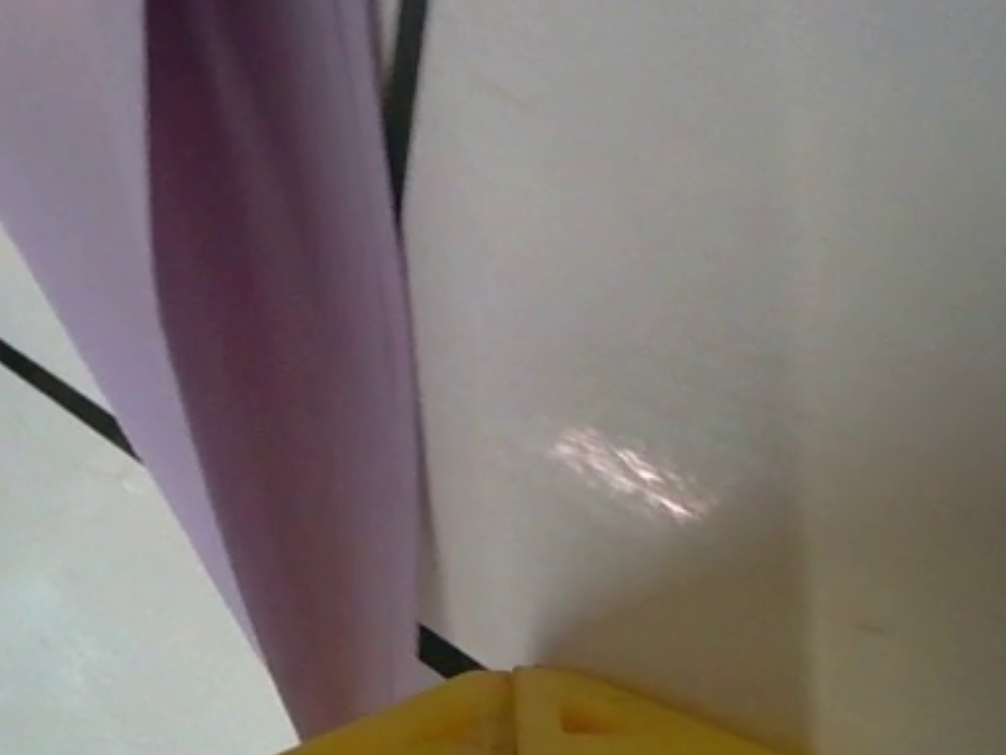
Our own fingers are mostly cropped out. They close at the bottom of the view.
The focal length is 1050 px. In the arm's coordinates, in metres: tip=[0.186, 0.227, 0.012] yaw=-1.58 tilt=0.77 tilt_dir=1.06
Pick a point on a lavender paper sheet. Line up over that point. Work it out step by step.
Lavender paper sheet: pixel (141, 64)
Where the gripper would land: (537, 711)
Offset right in the image ≈ -0.051 m
Offset up in the image ≈ 0.063 m
Image right, in the arm's axes = (cos(yaw), sin(yaw)) = (cos(-1.58), sin(-1.58)) = (-0.009, -1.000)
Image up, in the arm's axes = (-sin(yaw), cos(yaw)) = (1.000, -0.009)
Move = offset right × image right + offset up × image up = -0.051 × (-0.009, -1.000) + 0.063 × (1.000, -0.009) = (0.063, 0.050) m
New position = tip + move = (0.186, 0.227) + (0.063, 0.050) = (0.249, 0.277) m
Distance to move = √(0.063² + 0.050²) = 0.080 m
Lined up to begin with (within 0.02 m)? 0.080 ≥ 0.02, so no
